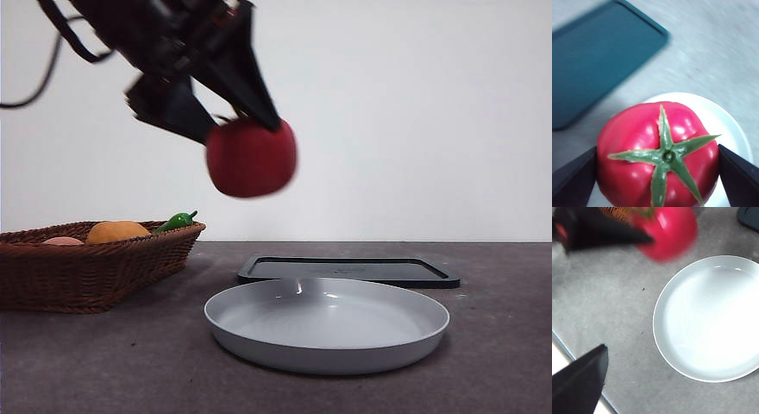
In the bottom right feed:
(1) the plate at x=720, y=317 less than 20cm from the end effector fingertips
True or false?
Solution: false
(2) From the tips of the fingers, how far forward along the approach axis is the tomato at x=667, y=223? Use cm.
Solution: 16.3cm
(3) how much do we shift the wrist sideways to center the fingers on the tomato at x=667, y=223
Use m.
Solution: 0.016m left
